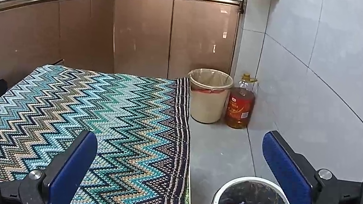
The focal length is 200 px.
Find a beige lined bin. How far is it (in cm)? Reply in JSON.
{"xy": [209, 95], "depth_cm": 113.3}
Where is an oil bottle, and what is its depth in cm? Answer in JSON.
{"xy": [239, 103], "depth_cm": 115.0}
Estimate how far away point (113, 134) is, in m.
0.41
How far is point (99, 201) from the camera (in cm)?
25.2
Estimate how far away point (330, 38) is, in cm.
43.6
